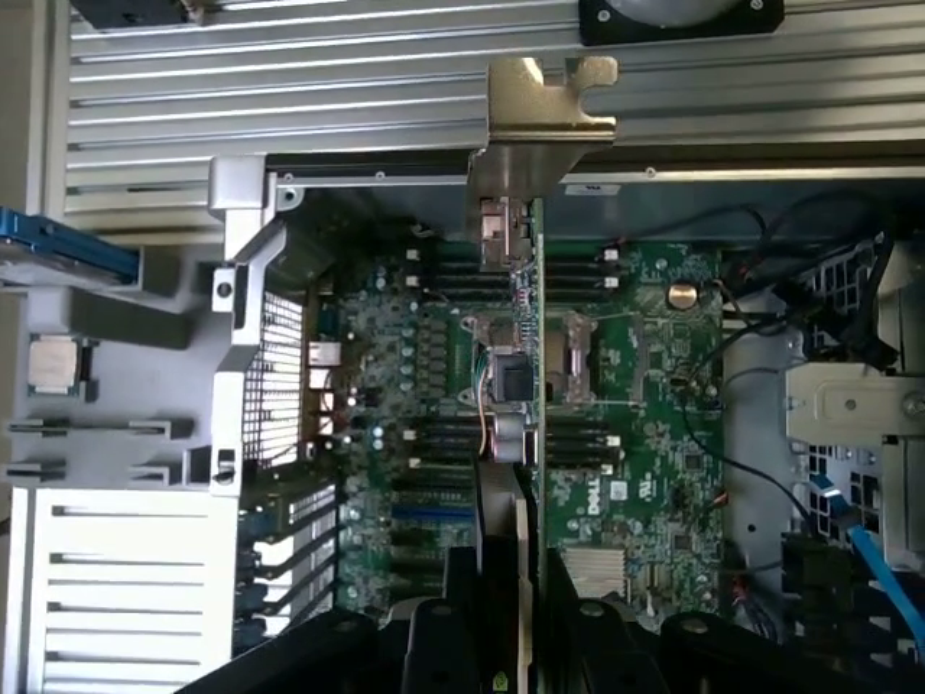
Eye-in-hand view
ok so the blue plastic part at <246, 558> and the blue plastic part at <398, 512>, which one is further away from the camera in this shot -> The more distant is the blue plastic part at <398, 512>.
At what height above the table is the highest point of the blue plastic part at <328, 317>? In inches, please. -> It reaches 1.2 in.
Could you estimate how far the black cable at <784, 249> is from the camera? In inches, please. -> About 16.6 in from the camera.
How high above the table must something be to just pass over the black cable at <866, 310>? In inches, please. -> It reaches 5.1 in.
